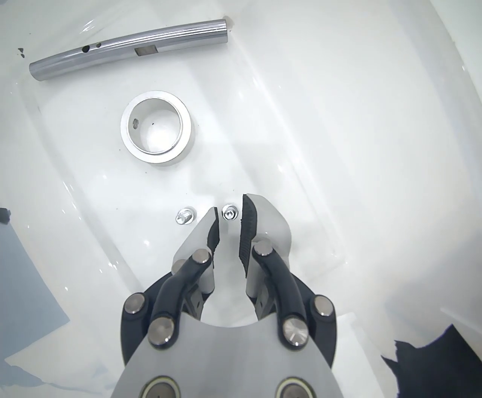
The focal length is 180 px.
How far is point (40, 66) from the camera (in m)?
0.127
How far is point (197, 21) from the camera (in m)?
0.136
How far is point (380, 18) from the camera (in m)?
0.138
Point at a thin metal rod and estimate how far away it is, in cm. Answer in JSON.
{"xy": [209, 32], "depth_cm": 12.9}
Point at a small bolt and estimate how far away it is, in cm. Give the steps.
Position in the image: (186, 215)
Endpoints: (176, 215), (195, 215)
Apparent size = 195 - 176 = 19 px
Physical size ≈ 1.5 cm
Distance = focal length × physical size / apparent size = 180 × 1.5 / 19 = 14.2 cm
